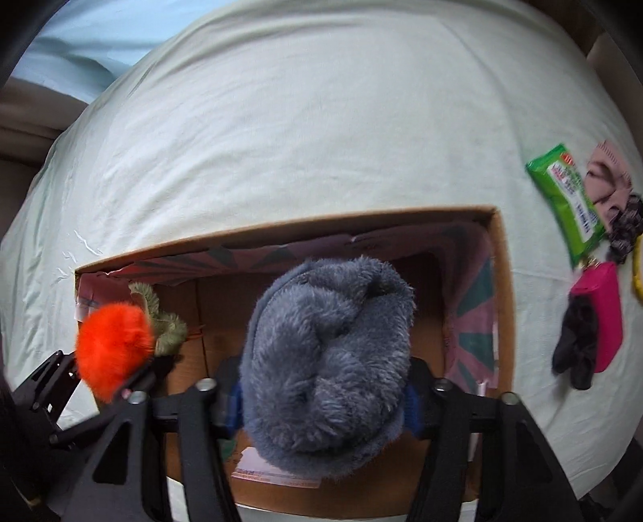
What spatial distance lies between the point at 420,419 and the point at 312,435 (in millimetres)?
33

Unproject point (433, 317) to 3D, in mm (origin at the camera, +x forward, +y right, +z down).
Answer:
(167, 82, 33)

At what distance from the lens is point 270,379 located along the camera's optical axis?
66 mm

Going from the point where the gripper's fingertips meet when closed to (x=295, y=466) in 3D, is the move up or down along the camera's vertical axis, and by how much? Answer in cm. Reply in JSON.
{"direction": "down", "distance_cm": 2.7}

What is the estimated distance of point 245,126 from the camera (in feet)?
0.682

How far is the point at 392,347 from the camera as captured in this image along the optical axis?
0.245 feet

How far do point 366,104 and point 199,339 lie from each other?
0.262m

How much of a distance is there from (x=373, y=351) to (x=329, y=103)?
0.215 meters

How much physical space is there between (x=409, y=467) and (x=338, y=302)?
7.89 inches

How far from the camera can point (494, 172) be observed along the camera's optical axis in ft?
0.509

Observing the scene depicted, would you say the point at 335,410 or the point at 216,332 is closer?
the point at 335,410

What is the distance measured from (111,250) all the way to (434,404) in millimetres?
384

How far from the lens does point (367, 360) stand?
70 mm

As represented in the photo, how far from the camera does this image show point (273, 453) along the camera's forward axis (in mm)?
64

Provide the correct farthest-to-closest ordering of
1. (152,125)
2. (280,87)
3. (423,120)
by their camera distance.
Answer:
(152,125) → (280,87) → (423,120)

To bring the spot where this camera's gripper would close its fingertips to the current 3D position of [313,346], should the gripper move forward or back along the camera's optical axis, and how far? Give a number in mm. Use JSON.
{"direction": "back", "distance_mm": 60}

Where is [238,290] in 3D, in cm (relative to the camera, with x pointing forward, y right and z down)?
(19.7, -6.9, 1.5)

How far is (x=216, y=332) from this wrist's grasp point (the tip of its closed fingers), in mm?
120

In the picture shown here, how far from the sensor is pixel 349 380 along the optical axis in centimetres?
6.6

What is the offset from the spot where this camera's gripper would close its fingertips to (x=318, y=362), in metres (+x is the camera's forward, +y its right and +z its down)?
(-0.060, -0.002, -0.010)

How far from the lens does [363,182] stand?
181 mm

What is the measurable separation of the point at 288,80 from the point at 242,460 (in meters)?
0.350

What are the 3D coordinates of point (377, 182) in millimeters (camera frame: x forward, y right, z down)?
(178, 43, -69)

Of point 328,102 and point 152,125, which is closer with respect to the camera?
point 328,102

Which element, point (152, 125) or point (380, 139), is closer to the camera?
point (380, 139)

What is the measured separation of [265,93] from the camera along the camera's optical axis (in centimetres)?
20.5

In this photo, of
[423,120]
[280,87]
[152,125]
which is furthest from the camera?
[152,125]
